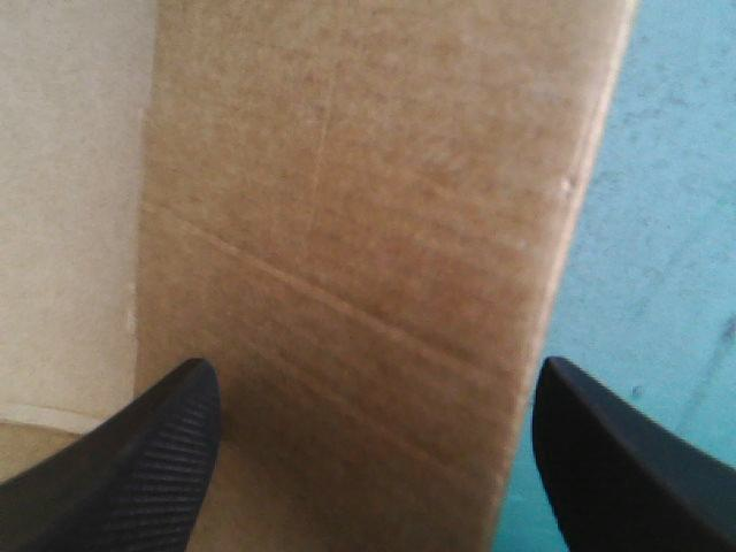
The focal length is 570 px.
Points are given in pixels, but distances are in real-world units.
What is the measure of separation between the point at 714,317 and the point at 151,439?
0.182 m

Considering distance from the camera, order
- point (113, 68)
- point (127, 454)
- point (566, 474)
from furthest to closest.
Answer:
point (113, 68), point (566, 474), point (127, 454)

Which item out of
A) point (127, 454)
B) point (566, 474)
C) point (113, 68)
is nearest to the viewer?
point (127, 454)

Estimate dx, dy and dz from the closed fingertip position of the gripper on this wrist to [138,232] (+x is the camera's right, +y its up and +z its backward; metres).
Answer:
(-0.074, 0.037, -0.060)

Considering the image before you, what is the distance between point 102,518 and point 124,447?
0.038 ft

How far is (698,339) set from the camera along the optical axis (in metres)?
0.193

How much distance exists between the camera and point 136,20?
0.577ft

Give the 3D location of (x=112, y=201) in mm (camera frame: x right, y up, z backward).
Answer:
(-82, 15, -184)

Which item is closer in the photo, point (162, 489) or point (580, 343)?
point (162, 489)

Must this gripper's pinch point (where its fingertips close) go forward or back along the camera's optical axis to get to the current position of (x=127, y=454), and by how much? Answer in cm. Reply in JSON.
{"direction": "back", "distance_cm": 4.0}

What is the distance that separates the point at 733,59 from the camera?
0.586 ft

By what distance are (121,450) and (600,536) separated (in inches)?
2.97

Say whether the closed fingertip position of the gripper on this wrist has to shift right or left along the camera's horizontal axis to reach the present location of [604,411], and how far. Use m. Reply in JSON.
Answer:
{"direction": "right", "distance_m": 0.038}

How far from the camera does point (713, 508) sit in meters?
0.068

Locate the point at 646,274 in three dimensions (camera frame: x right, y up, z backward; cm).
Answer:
(9.3, -0.8, -19.0)

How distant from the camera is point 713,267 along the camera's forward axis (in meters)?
0.189

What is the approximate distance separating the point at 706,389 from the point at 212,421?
0.169m

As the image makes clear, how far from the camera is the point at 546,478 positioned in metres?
0.114

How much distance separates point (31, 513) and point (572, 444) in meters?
0.083

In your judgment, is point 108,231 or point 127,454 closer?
point 127,454

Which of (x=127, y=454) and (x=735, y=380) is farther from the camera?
(x=735, y=380)

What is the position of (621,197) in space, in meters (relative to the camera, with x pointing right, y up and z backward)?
(0.083, 0.017, -0.186)

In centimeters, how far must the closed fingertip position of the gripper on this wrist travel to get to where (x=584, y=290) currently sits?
10.1

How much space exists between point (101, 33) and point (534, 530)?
22.2cm

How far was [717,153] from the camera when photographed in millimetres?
183

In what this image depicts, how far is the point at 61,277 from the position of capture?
7.43 inches

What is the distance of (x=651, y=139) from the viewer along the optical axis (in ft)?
0.600
